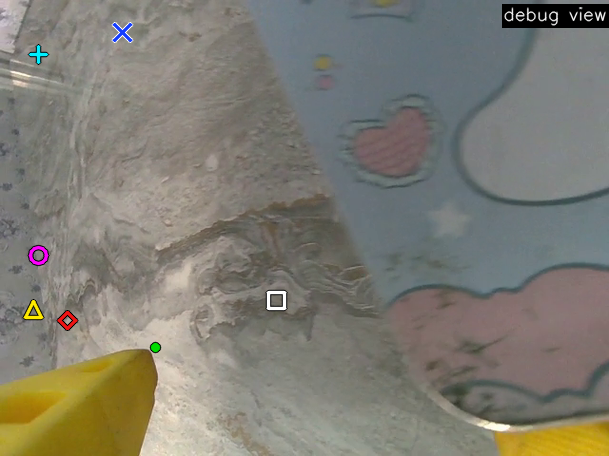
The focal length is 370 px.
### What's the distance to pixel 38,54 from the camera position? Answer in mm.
427mm

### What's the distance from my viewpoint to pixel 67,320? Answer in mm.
385mm

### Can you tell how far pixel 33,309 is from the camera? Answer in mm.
467mm

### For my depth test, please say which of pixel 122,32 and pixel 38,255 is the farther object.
Pixel 38,255

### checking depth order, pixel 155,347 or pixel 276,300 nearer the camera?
Pixel 276,300

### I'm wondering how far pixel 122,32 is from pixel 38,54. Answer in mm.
218mm

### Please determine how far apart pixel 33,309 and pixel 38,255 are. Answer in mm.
79mm

